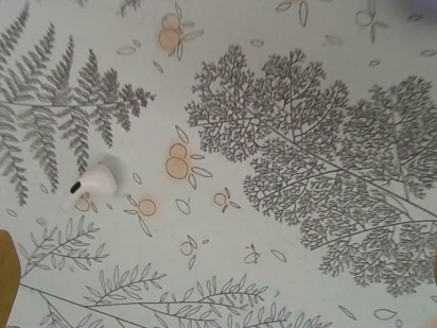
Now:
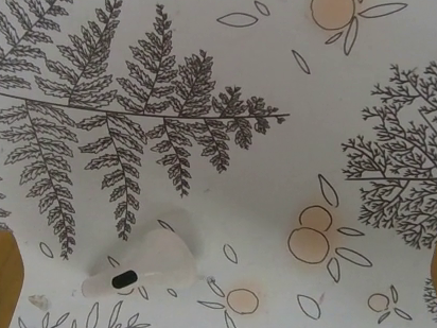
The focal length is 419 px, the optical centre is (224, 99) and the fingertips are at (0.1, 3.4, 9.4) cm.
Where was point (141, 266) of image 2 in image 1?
[92, 190]
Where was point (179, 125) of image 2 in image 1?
[104, 108]
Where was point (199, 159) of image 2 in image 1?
[116, 125]
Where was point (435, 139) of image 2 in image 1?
[231, 98]
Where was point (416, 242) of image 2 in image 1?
[233, 158]
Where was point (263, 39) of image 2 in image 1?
[139, 58]
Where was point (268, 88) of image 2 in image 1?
[144, 82]
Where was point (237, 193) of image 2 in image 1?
[136, 142]
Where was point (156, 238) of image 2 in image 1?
[98, 173]
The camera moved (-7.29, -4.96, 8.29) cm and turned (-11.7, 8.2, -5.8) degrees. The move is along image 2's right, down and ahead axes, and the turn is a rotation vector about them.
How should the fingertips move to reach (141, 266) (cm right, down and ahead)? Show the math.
Same point in image 1: (92, 190)
Lens distortion: small
Without the rotation = (92, 190) rotated by (11.7, -8.2, 5.8) degrees = (21, 88)
Shift in y = 88 - 266 = -178 px
Pixels from centre = 88 - 99 = -11 px
Depth = (focal length * move down - pixels from centre * move ahead) / shift = (419 * (-4.96) - (-11) * 8.29) / (-178) = (-2078.24 - (-91.19)) / (-178) = -1987.05 / (-178) = 11.2 cm
Right of the camera = (x - centre x) * depth / focal length = (141 - 224) * 11.2 / 419 = -2.2 cm
Down from the camera = (y - centre y) * depth / focal length = (266 - 99) * 11.2 / 419 = 4.5 cm
From the fingertips = (right, down, depth) - fingertips = (-2.2, 4.5, 11.2) - (0.1, 3.4, 9.4) = (-2.3, 1.1, 1.8) cm
If I closed now, would that point be between the fingertips? maybe
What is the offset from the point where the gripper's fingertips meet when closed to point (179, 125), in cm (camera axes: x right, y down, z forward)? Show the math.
Same point in image 1: (104, 108)
Lens distortion: small
Without the rotation = (104, 108) rotated by (11.7, -8.2, 5.8) degrees = (37, 3)
Shift in x = 37 - 179 = -142 px
Pixels from centre = 37 - 224 = -187 px
Depth = (focal length * move right - pixels from centre * move ahead) / shift = (419 * (-7.29) - (-187) * 8.29) / (-142) = (-3054.51 - (-1550.23)) / (-142) = -1504.28 / (-142) = 10.6 cm
Right of the camera = (x - centre x) * depth / focal length = (179 - 224) * 10.6 / 419 = -1.1 cm
Down from the camera = (y - centre y) * depth / focal length = (125 - 99) * 10.6 / 419 = 0.7 cm
From the fingertips = (right, down, depth) - fingertips = (-1.1, 0.7, 10.6) - (0.1, 3.4, 9.4) = (-1.2, -2.7, 1.2) cm
If I closed now, would that point be between the fingertips? no
